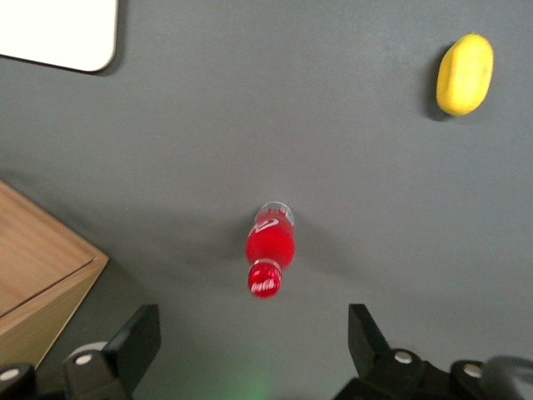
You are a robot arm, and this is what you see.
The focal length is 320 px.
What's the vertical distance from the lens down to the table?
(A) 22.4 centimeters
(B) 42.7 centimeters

(B)

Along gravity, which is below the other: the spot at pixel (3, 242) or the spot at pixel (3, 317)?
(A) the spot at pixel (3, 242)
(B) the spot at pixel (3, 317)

(A)

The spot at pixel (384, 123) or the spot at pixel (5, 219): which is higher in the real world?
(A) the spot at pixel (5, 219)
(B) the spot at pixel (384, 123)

(A)

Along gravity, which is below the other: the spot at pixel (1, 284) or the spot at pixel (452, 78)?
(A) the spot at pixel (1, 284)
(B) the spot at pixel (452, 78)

(B)

